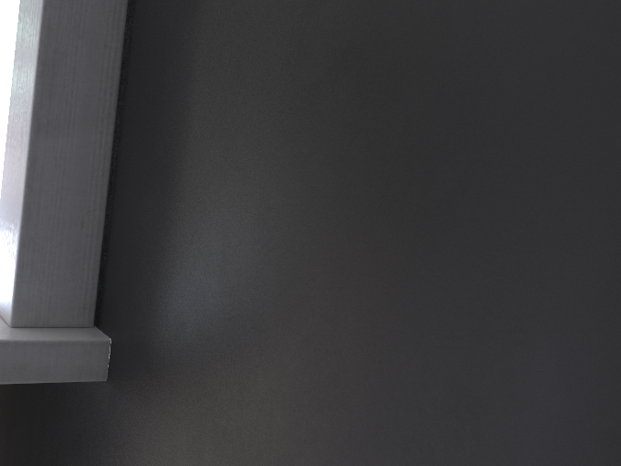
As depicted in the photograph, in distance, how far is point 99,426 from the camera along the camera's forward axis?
1.27 m

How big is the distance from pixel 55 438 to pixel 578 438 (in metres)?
1.18

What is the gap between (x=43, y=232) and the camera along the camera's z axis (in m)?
1.24

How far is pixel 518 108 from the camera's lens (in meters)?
0.56

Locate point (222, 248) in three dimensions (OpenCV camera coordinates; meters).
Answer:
(-0.10, 0.02, 0.94)

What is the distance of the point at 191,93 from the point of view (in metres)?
1.04

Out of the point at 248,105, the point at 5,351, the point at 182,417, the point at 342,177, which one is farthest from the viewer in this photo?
the point at 5,351

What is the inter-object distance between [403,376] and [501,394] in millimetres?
105

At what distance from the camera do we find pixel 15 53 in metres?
1.33

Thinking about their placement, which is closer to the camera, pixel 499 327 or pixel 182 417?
pixel 499 327

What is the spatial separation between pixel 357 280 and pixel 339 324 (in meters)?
0.05

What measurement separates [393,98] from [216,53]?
369mm

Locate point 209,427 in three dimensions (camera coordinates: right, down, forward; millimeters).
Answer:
(-117, 224, 938)

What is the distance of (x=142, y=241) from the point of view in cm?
116

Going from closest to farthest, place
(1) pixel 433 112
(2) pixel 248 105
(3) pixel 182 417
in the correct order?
(1) pixel 433 112, (2) pixel 248 105, (3) pixel 182 417

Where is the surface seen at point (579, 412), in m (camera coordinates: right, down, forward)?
(0.16, 0.11, 0.51)

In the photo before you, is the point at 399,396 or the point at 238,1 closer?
the point at 399,396

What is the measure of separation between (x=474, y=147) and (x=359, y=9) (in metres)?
0.21

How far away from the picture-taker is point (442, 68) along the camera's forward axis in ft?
2.07

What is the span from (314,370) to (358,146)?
211 millimetres

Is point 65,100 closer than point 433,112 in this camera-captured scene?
No

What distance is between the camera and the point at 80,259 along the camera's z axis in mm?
1281

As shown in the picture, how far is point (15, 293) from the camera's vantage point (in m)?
1.23
